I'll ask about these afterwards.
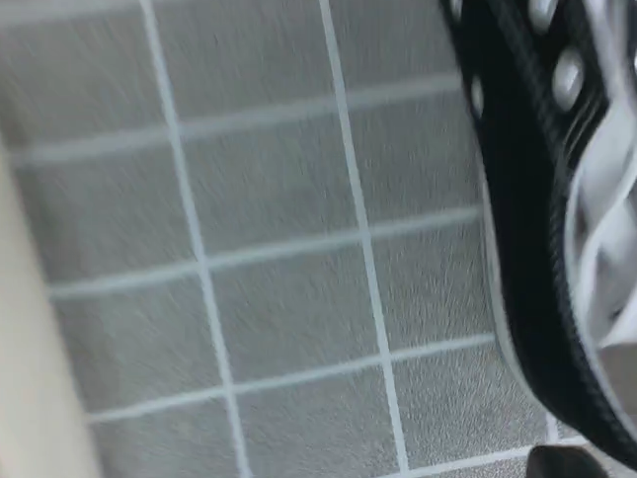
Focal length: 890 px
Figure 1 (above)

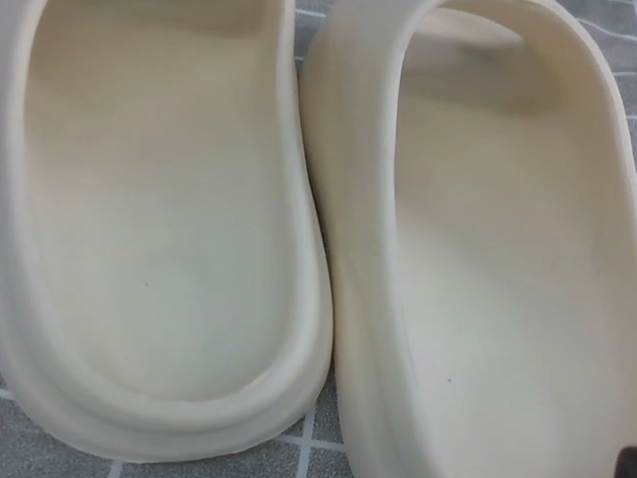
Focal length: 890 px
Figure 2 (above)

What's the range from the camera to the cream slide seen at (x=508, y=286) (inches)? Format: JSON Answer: {"answer_in": 10.9}
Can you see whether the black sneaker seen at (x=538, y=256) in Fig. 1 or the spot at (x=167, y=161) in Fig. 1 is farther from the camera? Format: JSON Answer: {"answer": "spot at (x=167, y=161) in Fig. 1"}
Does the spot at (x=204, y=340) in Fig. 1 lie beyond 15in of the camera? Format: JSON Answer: {"answer": false}
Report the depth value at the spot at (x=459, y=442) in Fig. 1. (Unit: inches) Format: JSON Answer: {"answer_in": 10.8}
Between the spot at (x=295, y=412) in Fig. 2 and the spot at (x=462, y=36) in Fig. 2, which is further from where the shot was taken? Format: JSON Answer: {"answer": "spot at (x=462, y=36) in Fig. 2"}
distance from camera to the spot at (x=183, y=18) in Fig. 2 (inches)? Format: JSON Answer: {"answer_in": 13.1}
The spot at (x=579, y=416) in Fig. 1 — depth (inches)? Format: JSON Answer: {"answer_in": 8.4}
